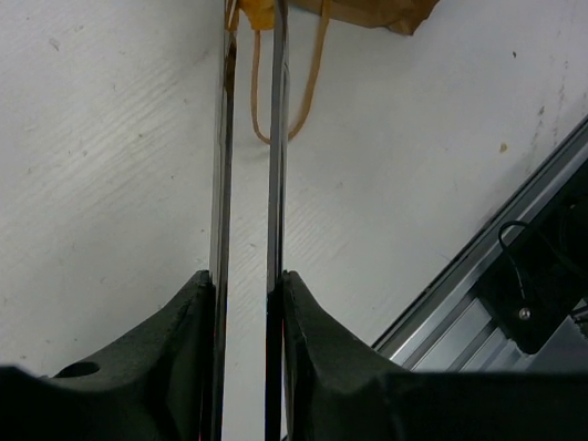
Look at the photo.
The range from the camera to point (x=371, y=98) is 0.296 metres.
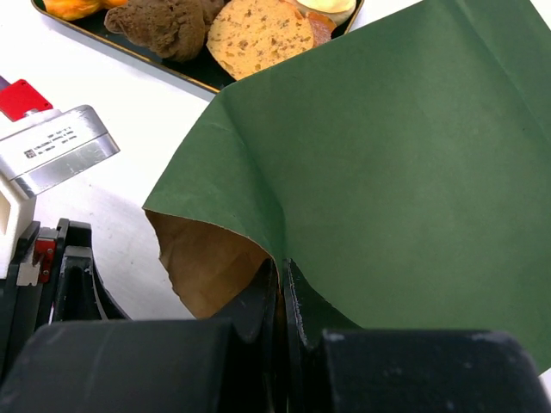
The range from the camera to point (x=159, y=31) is 0.288 metres.
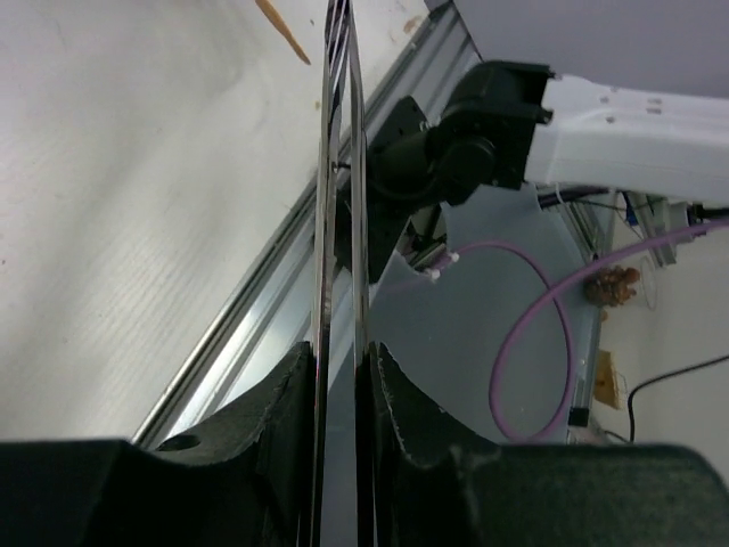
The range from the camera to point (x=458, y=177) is 0.316 metres.
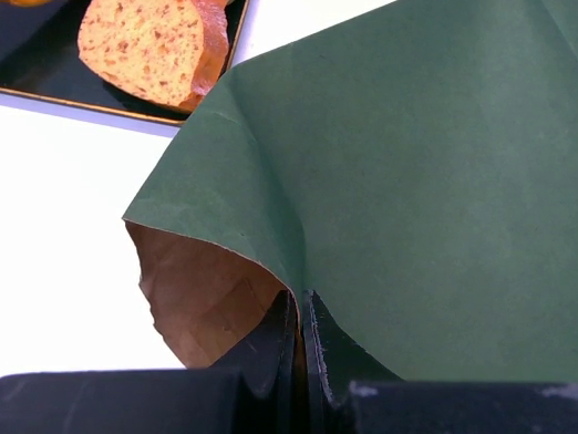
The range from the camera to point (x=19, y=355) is 0.307 metres.
